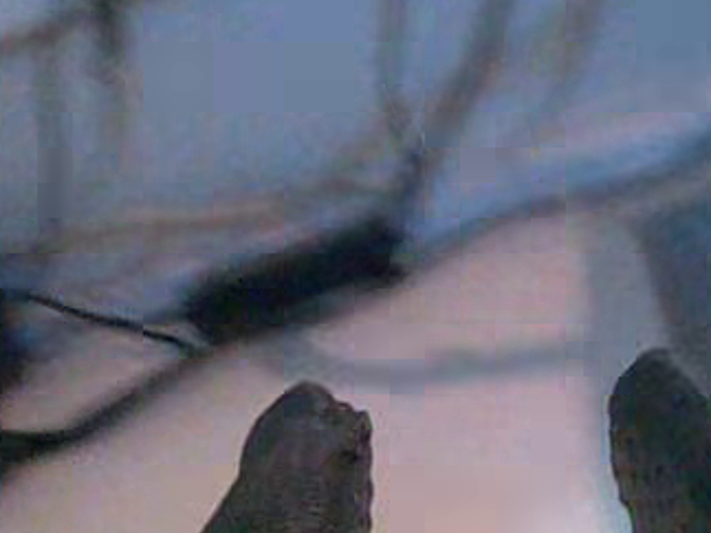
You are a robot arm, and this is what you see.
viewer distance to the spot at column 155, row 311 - 57 centimetres
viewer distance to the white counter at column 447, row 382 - 36 centimetres
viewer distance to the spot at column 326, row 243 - 52 centimetres
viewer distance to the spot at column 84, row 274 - 60 centimetres
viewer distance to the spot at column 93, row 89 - 55 centimetres
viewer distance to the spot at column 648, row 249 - 42 centimetres
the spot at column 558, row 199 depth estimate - 52 centimetres
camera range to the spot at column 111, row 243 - 59 centimetres
